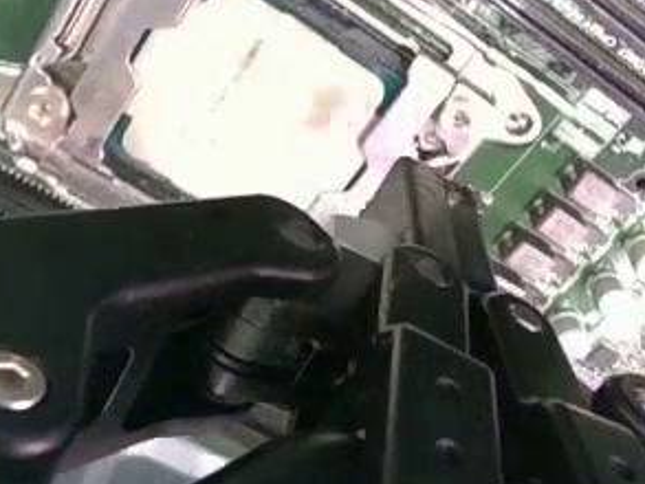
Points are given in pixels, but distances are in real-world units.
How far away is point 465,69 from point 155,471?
12.7 cm

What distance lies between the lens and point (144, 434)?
103mm

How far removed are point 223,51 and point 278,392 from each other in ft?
0.27

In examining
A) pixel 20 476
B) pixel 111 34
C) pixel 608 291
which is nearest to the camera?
pixel 20 476

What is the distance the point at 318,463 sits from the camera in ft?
0.27

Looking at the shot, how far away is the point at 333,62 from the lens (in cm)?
17.1

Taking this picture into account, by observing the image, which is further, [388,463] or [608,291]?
[608,291]

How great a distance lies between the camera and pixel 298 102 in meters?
0.18

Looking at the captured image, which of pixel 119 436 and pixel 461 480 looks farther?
pixel 119 436

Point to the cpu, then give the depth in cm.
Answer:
[252,89], 17.4 cm

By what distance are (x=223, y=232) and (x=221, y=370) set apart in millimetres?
17

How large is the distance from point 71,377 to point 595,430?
5.7 centimetres

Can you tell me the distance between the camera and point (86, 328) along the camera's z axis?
0.267 ft

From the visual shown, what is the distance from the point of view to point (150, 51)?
172 millimetres

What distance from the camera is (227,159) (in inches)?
7.19

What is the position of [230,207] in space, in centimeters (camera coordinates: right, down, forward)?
(-1.2, -0.4, 11.2)

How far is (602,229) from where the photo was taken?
197 mm

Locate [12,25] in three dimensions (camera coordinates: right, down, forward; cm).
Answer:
(-6.2, -4.3, 17.7)
